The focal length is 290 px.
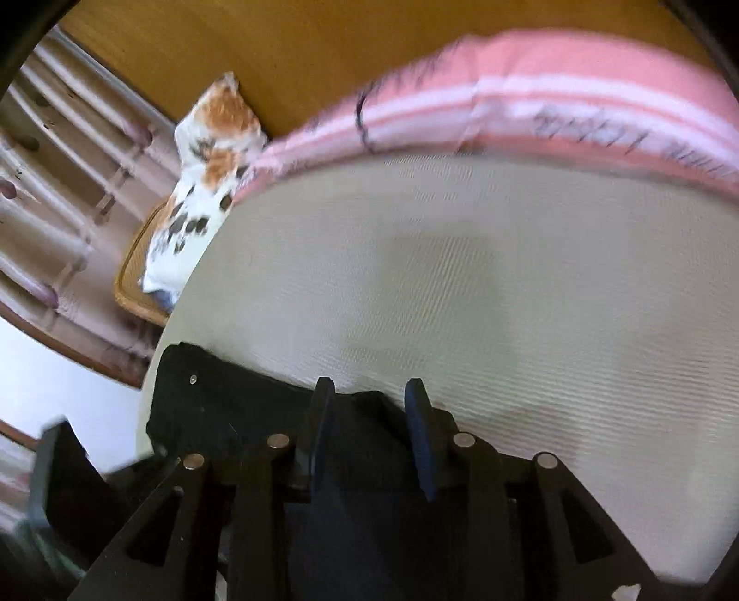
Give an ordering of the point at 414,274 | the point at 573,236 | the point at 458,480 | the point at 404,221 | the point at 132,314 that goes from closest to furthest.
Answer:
the point at 458,480 → the point at 573,236 → the point at 414,274 → the point at 404,221 → the point at 132,314

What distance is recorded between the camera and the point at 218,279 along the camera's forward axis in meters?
0.407

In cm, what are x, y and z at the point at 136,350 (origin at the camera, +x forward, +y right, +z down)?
(77.5, -83.1, 12.6)

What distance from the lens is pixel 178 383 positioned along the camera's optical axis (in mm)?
265

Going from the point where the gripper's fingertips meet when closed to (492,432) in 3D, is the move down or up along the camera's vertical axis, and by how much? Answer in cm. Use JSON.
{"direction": "down", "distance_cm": 2.6}

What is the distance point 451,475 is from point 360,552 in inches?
4.94

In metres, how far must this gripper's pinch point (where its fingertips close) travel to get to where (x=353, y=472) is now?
0.068

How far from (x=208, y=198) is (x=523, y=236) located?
2.301 ft

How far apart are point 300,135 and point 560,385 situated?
16.07 inches

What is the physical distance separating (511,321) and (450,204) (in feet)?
0.381

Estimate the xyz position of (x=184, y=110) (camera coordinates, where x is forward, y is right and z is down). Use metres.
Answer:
(0.591, -0.579, -0.650)

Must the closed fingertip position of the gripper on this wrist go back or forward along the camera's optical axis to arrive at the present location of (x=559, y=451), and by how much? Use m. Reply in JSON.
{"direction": "back", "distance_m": 0.019}

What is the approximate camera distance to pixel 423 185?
0.801 ft

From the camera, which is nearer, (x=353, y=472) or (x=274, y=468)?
(x=274, y=468)

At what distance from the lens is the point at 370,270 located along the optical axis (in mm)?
232

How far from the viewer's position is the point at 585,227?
147 millimetres

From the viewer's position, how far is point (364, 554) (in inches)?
5.23

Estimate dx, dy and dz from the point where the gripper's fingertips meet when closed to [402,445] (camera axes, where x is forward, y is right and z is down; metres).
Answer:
(0.023, 0.019, 0.039)

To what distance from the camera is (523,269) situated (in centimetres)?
16.3

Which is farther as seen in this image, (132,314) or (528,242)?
(132,314)

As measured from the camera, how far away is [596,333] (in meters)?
0.123

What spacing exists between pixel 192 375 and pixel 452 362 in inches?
10.15

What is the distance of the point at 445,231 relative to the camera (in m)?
0.209

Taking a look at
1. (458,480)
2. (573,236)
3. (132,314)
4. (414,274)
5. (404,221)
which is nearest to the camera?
(458,480)

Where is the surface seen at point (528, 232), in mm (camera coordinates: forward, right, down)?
(171, 112, -58)

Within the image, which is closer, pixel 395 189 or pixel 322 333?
pixel 322 333

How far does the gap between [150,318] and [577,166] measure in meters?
1.043
